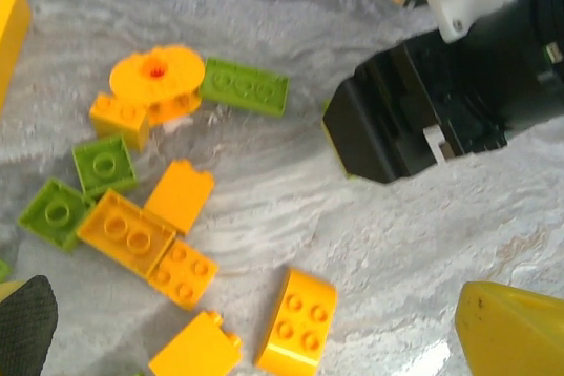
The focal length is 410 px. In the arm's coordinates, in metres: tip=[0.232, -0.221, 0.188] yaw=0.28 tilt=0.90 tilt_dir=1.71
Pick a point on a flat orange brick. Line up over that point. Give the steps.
Flat orange brick: at (194, 355)
Where the gripper would land: (204, 326)
Offset right in the picture ≈ -0.004 m
Offset up in the picture ≈ -0.014 m
Picture right, in the arm's axes = (cos(yaw), sin(yaw)) = (cos(0.28), sin(0.28)) = (0.961, 0.276)
Picture up, in the arm's axes = (-sin(yaw), cos(yaw)) = (-0.276, 0.961)
Move = offset right × picture right + offset up × picture up = -0.004 × (0.961, 0.276) + (-0.014) × (-0.276, 0.961) = (0.000, -0.015) m
Target = tip + move = (0.232, -0.221) + (0.000, -0.015) = (0.232, -0.236) m
Length of the move = √(0.000² + (-0.015)²) = 0.015 m
Lined up before moving (within 0.02 m)? 0.015 < 0.02, so yes
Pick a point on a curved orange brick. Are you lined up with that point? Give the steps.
Curved orange brick: at (297, 326)
Where the gripper would land: (204, 326)
Offset right in the picture ≈ 0.055 m
Offset up in the picture ≈ 0.001 m
Picture right, in the arm's axes = (cos(yaw), sin(yaw)) = (cos(0.28), sin(0.28)) = (0.961, 0.276)
Picture up, in the arm's axes = (-sin(yaw), cos(yaw)) = (-0.276, 0.961)
Move = offset right × picture right + offset up × picture up = 0.055 × (0.961, 0.276) + 0.001 × (-0.276, 0.961) = (0.053, 0.016) m
Target = tip + move = (0.232, -0.221) + (0.053, 0.016) = (0.285, -0.205) m
Length of the move = √(0.053² + 0.016²) = 0.055 m
Lined up (within 0.02 m)? 0.055 ≥ 0.02, so no
